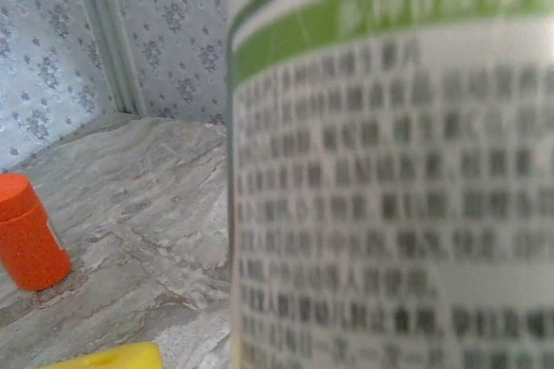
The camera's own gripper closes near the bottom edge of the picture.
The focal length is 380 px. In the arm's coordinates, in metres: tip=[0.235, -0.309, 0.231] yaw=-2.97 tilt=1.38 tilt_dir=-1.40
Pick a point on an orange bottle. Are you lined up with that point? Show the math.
Orange bottle: at (29, 236)
Going straight down, the gripper lands: below the image
Error right in the image ≈ -0.270 m
Error up in the image ≈ 0.215 m
Image right, in the arm's axes = (cos(yaw), sin(yaw)) = (cos(-2.97), sin(-2.97)) = (-0.985, -0.171)
Image up, in the arm's axes = (-sin(yaw), cos(yaw)) = (0.171, -0.985)
Move = error right * image right + error up * image up = -0.270 * (-0.985, -0.171) + 0.215 * (0.171, -0.985) = (0.303, -0.166) m
Target = tip + move = (0.235, -0.309) + (0.303, -0.166) = (0.538, -0.475) m
Length of the move = sqrt(0.303^2 + (-0.166)^2) = 0.345 m
Lined up (within 0.02 m)? 0.345 >= 0.02, so no
